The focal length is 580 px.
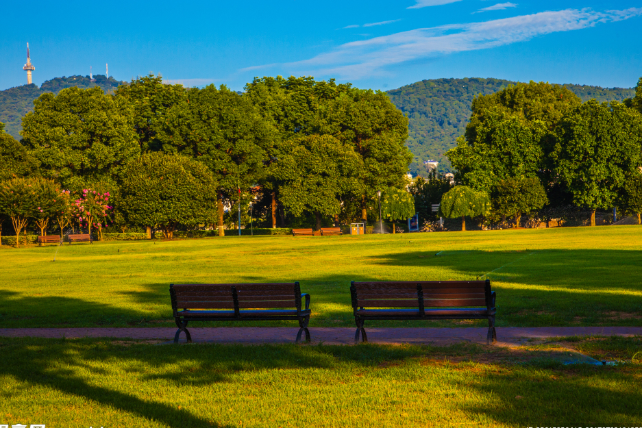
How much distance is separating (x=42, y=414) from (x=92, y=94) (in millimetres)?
61822

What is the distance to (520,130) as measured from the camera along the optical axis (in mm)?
66862

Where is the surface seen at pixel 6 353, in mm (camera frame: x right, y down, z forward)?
(-4623, 2055, 8673)

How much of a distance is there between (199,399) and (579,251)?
2360cm

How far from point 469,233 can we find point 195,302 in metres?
48.4

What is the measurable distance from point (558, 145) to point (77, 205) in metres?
50.6

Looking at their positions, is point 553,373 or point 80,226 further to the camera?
point 80,226

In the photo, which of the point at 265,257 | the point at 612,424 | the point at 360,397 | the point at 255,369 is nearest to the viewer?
the point at 612,424

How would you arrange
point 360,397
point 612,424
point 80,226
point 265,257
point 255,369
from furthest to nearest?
point 80,226 → point 265,257 → point 255,369 → point 360,397 → point 612,424

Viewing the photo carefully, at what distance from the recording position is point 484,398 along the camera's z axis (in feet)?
19.2

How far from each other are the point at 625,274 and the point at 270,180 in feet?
177

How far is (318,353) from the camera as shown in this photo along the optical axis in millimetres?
8000

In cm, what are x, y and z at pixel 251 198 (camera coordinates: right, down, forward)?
(-803, -174, 6726)

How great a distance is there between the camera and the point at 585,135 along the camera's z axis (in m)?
61.8

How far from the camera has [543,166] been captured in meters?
67.8

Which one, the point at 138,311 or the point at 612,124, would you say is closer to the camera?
the point at 138,311

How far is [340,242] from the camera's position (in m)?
42.4

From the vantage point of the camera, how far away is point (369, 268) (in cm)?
2130

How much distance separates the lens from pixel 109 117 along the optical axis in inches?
2377

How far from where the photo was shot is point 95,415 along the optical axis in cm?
578

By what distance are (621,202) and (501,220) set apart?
13.1 m

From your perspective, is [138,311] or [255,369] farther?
[138,311]

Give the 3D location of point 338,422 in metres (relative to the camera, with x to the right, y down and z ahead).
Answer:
(0.16, 1.91, 5.36)
